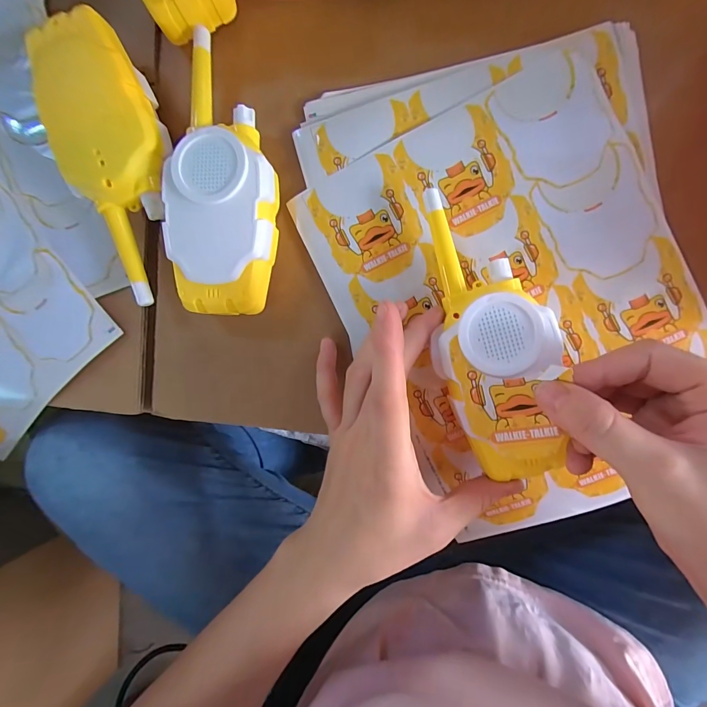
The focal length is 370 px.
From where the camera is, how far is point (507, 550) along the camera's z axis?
368 mm

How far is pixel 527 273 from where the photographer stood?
22.4 cm

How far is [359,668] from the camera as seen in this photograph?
0.267 m

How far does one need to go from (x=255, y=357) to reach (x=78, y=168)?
0.151 metres

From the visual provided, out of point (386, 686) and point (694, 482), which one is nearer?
point (694, 482)

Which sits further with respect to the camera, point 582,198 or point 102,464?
point 102,464

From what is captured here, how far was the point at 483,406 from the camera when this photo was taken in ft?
0.645

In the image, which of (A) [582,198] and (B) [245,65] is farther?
(B) [245,65]

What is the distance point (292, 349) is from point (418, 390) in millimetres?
87

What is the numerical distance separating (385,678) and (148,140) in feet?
1.221

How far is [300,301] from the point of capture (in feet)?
0.803

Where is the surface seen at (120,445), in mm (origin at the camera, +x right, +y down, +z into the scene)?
(-174, 69, 281)

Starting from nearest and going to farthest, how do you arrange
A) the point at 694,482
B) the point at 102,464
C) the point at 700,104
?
the point at 694,482
the point at 700,104
the point at 102,464

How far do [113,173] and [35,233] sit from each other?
0.291 feet

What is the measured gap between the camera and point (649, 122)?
21.4cm

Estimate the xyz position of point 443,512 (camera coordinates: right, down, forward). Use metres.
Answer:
(0.049, 0.086, 0.200)

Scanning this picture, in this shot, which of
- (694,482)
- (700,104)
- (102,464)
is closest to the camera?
(694,482)

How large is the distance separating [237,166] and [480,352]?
172 mm

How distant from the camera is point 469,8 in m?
0.226

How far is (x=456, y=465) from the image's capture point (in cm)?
23.9

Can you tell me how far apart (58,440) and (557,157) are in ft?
1.292

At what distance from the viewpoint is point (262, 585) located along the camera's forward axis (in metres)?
0.230

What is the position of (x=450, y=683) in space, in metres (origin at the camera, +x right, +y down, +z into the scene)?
(0.058, 0.197, 0.222)
